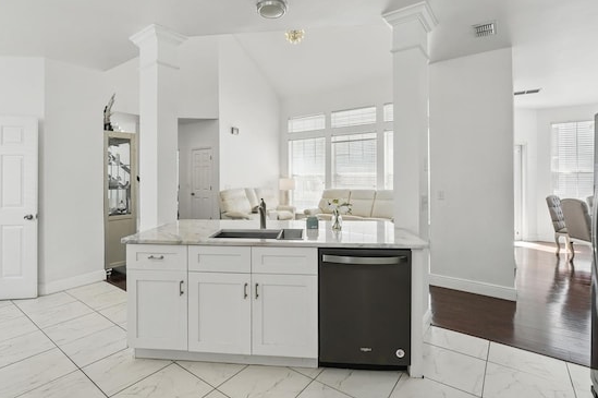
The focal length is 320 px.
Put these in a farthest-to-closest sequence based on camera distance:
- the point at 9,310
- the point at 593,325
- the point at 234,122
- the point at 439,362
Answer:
the point at 234,122
the point at 9,310
the point at 439,362
the point at 593,325

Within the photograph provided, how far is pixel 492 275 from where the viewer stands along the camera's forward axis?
11.9 ft

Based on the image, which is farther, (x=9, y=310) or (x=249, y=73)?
(x=249, y=73)

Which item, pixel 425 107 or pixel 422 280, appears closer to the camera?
pixel 422 280

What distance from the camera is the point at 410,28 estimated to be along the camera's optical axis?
2504 mm

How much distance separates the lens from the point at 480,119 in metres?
3.64

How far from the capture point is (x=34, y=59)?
3.37m

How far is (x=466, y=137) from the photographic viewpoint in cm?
373

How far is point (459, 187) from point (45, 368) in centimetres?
419

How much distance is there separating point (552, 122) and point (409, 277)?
264 inches

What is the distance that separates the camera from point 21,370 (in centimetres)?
210

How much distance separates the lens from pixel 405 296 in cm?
208

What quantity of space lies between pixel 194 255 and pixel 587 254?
662cm

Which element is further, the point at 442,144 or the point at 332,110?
the point at 332,110

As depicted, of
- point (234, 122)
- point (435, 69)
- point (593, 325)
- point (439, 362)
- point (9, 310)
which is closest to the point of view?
point (593, 325)

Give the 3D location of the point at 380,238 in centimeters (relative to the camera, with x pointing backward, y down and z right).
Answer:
(-225, 27, 56)

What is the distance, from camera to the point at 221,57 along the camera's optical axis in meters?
6.87

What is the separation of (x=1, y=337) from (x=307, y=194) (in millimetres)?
6467

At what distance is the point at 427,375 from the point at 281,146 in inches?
281

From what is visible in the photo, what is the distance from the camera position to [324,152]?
8.01 meters

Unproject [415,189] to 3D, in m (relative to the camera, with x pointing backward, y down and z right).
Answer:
(-2.55, -0.08, 0.92)

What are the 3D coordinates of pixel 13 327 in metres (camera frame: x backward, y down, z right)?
(-2.71, 1.13, -2.50)

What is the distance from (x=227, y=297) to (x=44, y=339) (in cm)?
167
